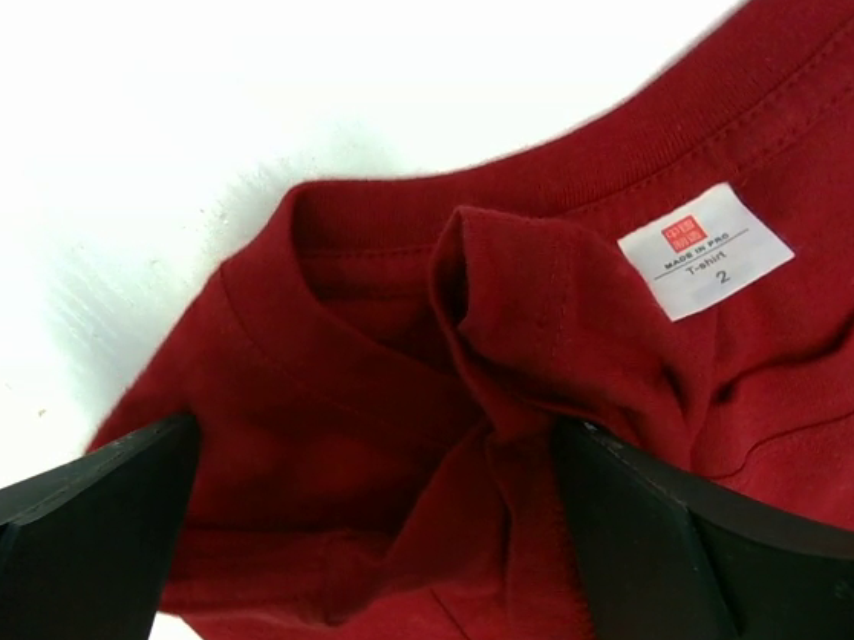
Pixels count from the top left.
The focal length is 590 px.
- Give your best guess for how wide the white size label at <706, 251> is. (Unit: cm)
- 2.5 centimeters
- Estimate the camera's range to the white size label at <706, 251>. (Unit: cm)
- 11.9 centimeters
